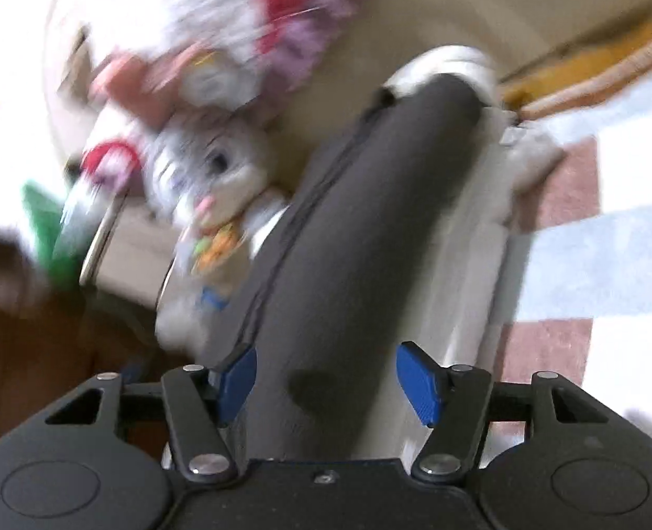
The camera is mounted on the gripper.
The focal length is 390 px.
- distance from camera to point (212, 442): 6.3 centimetres.
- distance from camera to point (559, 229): 20.7 centimetres.
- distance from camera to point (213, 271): 51.1 centimetres.
